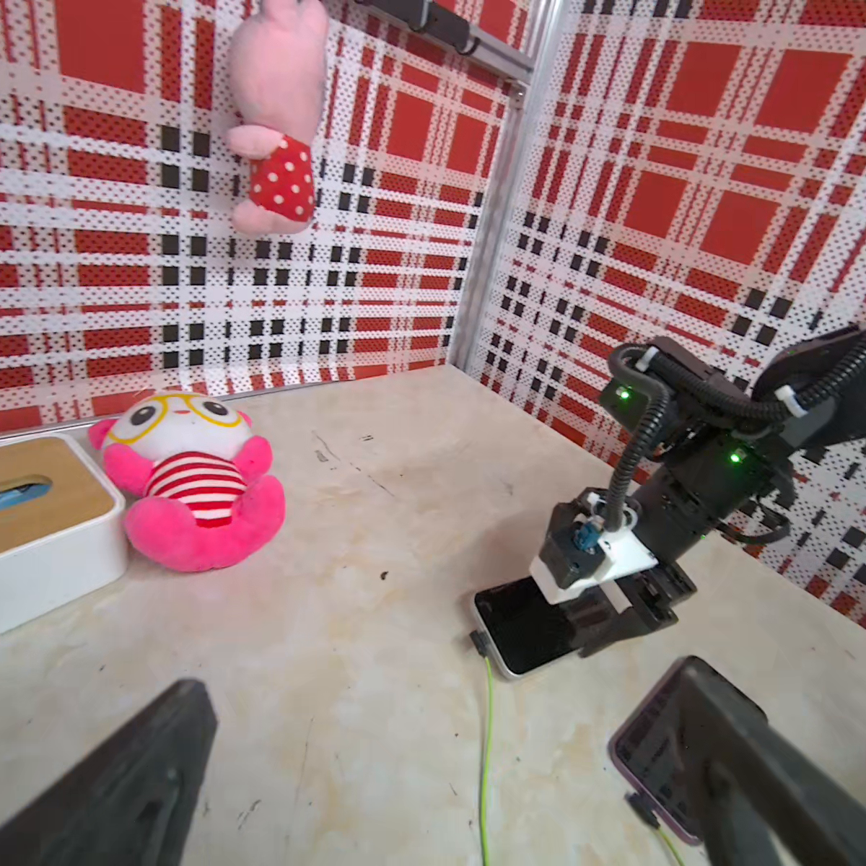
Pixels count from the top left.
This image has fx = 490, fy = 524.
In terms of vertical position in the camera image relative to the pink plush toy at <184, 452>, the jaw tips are further down.
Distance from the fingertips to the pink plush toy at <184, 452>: 376 millimetres.
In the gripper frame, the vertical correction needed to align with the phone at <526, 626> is 237 millimetres down.
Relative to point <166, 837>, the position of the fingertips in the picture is higher.
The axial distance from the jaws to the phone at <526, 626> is 233 millimetres.
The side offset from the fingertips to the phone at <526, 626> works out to 73 millimetres to the right.
